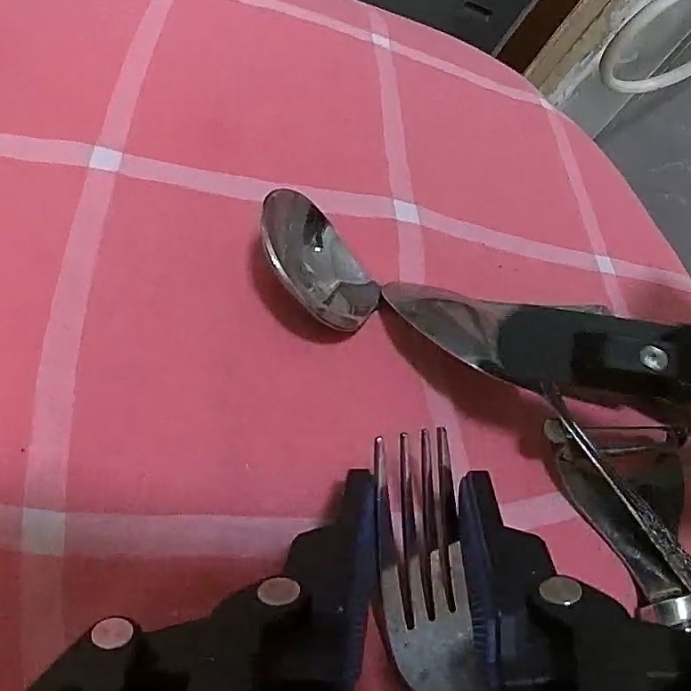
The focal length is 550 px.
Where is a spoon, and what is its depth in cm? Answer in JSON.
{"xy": [304, 247], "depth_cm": 13.6}
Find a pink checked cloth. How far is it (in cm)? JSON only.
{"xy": [22, 392], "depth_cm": 9.4}
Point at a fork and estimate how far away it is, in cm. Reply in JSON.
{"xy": [427, 629], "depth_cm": 11.0}
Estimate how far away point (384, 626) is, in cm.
10.7
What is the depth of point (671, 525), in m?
0.149
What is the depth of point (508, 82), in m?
0.270
